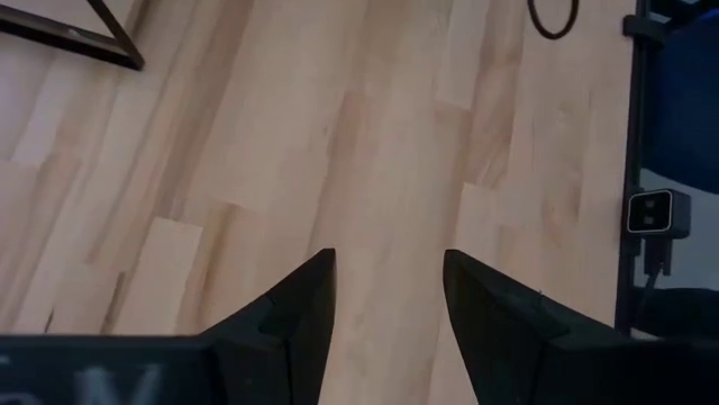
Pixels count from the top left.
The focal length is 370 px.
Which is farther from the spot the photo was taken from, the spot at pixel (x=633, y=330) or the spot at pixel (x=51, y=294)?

spot at pixel (x=633, y=330)

